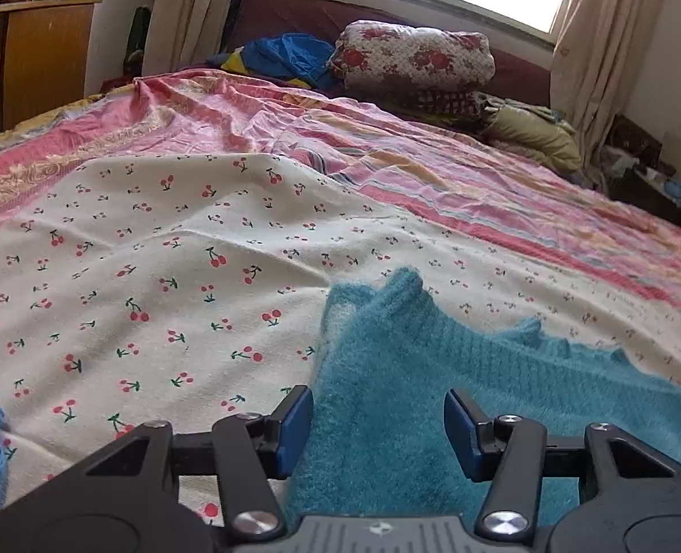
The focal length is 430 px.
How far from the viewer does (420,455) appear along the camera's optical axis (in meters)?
0.173

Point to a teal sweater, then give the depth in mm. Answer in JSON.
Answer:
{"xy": [390, 415], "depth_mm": 187}

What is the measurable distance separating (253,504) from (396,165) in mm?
600

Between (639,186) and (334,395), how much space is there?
1795mm

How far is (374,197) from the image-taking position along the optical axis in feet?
1.698

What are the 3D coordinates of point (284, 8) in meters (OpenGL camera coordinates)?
(-0.294, 1.281, -1.739)

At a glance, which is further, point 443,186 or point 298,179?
point 443,186

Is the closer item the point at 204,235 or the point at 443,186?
the point at 204,235

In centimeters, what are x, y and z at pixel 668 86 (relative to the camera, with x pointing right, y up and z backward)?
(168.6, 104.7, -158.4)

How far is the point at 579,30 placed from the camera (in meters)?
1.535

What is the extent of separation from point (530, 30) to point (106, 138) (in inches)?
81.10

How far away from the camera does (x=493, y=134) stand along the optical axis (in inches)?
56.71

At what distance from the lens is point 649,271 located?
0.566m

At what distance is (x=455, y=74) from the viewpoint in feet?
4.511

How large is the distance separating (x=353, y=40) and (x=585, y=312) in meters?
1.367

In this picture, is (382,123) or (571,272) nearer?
(571,272)

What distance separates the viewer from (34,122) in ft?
1.868

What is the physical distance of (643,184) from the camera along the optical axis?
54.90 inches

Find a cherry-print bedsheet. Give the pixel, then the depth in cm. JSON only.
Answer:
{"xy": [147, 256], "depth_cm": 28.3}
